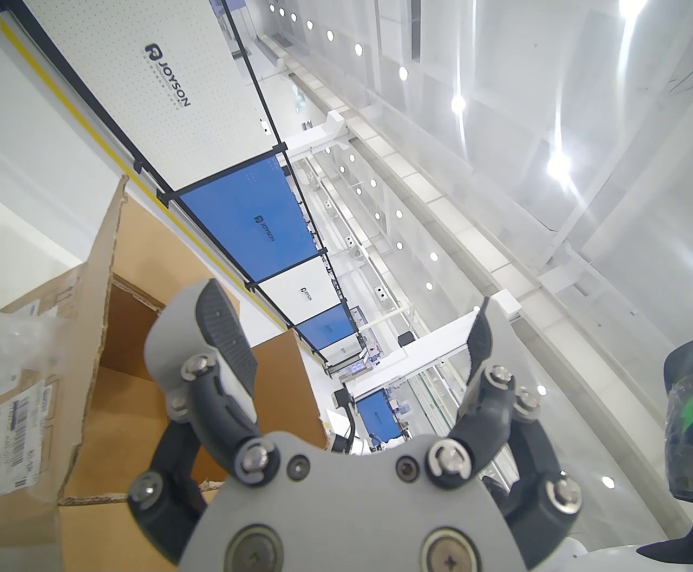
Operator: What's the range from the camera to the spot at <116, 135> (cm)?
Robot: Approximately 177.0 cm
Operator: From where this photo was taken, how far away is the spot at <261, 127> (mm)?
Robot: Approximately 2153 mm
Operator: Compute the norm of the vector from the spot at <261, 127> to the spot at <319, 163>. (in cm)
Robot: Approximately 633.1 cm
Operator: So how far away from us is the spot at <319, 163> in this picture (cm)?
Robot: Approximately 798.2 cm
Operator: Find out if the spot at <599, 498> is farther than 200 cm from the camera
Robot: Yes
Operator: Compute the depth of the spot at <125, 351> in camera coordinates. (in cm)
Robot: Approximately 37.6 cm
